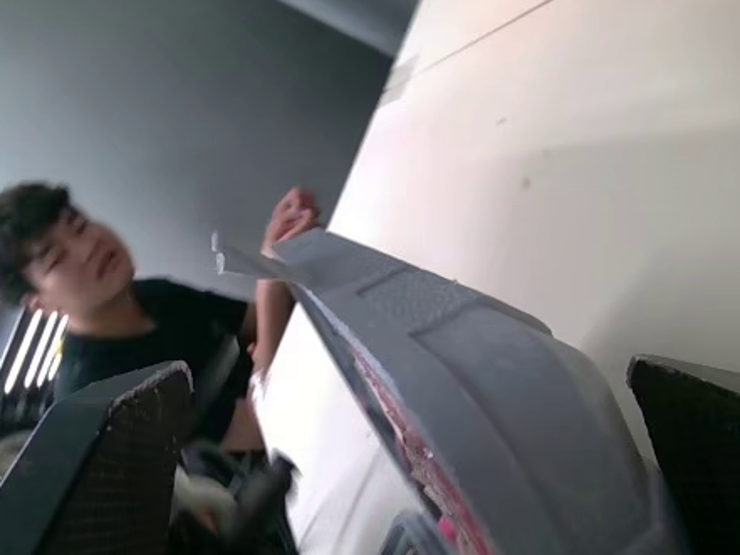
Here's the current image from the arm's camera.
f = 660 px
**Question:** What's the depth to the person seen at [91, 284]? (Unit: centimetres) A rough figure will do. Answer in a sentence.
**Answer:** The person seen at [91, 284] has a depth from the camera of 96 cm.

**Question:** At what distance from the camera does the point at [663, 523] appear? (Unit: centimetres) A rough figure will do. Answer in a sentence.
**Answer:** The point at [663, 523] lies at roughly 8 cm from the camera.

**Question:** How far does the camera sit from the point at [673, 554]? (Unit: centimetres) A rough figure will do. Answer in a sentence.
**Answer:** From the viewpoint of this photo, the point at [673, 554] is 7 cm away.

**Question:** Compare the depth of the point at [370, 512] and the point at [703, 552]; which is closer to the camera? Answer in a sentence.
**Answer:** For the point at [370, 512] versus the point at [703, 552], closer to the camera is the point at [703, 552].

